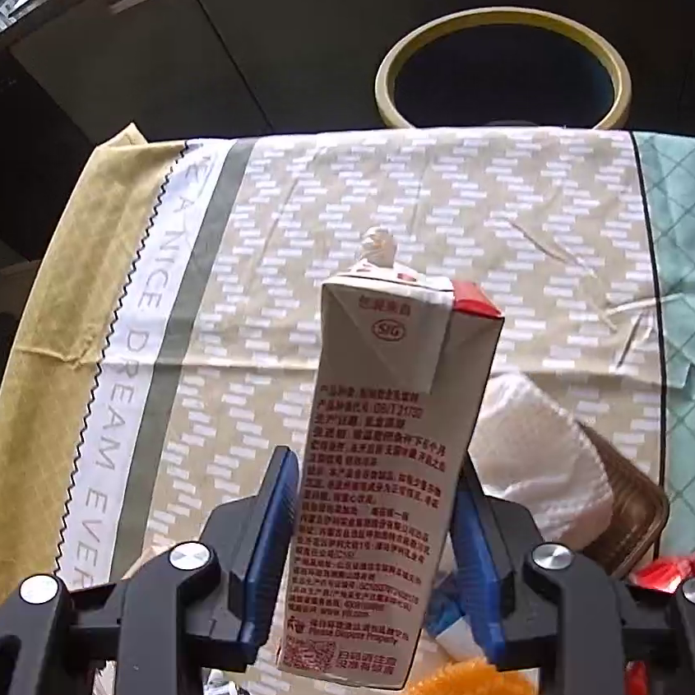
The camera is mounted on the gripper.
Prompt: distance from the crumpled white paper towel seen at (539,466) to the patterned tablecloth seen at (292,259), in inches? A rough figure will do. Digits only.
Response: 8

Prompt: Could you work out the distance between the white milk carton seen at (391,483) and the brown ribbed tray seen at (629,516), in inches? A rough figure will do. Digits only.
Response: 6

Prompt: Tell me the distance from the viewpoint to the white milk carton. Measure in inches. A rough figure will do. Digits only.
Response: 4

